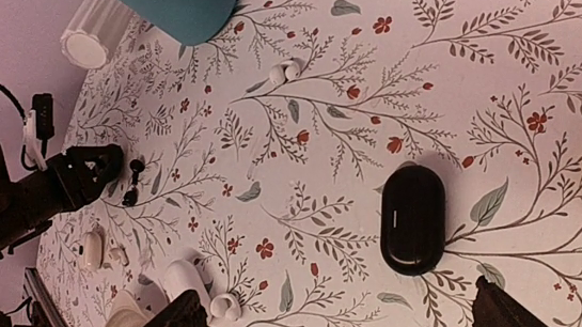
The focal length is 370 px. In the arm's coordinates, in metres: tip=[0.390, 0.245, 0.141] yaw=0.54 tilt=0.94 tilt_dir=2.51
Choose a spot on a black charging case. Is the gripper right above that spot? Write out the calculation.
Black charging case: pixel (412, 207)
Spot straight below the gripper: (444, 281)
Error right in the picture ≈ -0.010 m
Error up in the picture ≈ 0.046 m
Picture right, in the arm's axes = (cos(yaw), sin(yaw)) = (cos(0.54), sin(0.54)) = (0.858, 0.514)
Picture up, in the arm's axes = (-sin(yaw), cos(yaw)) = (-0.514, 0.858)
Move = error right × picture right + error up × picture up = -0.010 × (0.858, 0.514) + 0.046 × (-0.514, 0.858) = (-0.032, 0.034) m
New position = tip + move = (0.390, 0.245) + (-0.032, 0.034) = (0.358, 0.279) m
Distance to move = √((-0.032)² + 0.034²) = 0.047 m
Lined up (within 0.02 m)? 0.047 ≥ 0.02, so no
